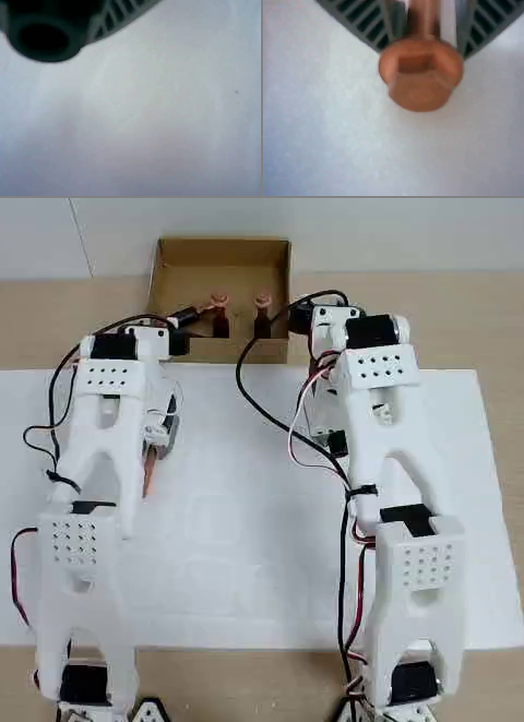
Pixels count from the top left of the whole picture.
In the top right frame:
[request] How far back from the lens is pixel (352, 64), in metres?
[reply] Somewhere near 0.123 m.
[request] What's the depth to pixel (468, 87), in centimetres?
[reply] Estimated at 12.8 cm.
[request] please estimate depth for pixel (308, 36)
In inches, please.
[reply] About 4.6 in from the camera.
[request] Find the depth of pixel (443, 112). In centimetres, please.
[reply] Estimated at 14.0 cm.
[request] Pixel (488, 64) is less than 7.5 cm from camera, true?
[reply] no
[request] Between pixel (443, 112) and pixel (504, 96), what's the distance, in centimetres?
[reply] That's roughly 4.3 cm.
